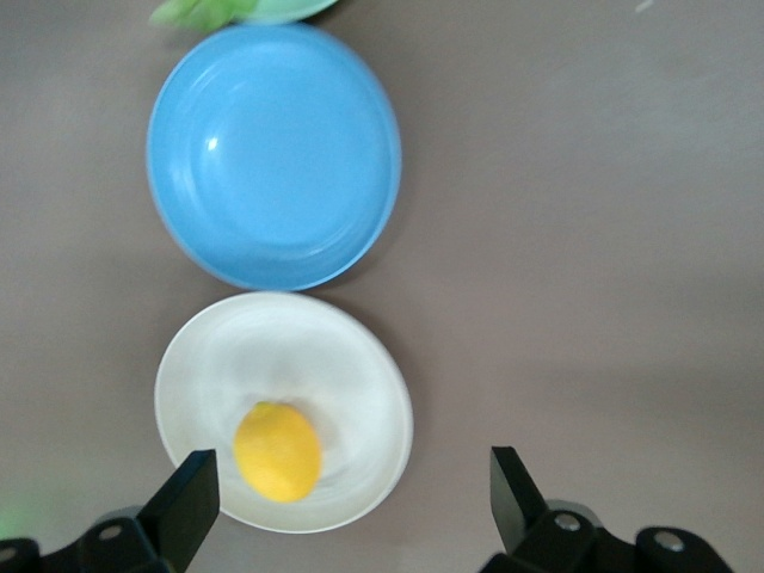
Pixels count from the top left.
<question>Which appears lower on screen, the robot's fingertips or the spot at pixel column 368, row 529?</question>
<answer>The spot at pixel column 368, row 529 is lower in the photo.</answer>
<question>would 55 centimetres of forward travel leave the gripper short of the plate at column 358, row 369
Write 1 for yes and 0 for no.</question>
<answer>0</answer>
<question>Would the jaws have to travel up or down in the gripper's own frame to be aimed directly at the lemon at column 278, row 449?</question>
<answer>It's down in the gripper's frame.</answer>
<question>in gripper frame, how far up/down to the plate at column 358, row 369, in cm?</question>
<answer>You'd move 3.5 centimetres down.</answer>
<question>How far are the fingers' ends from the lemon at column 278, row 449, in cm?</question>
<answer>My estimate: 22.7 centimetres.</answer>
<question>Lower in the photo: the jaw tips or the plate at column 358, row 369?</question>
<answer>In the photo, the jaw tips appear lower than the plate at column 358, row 369.</answer>
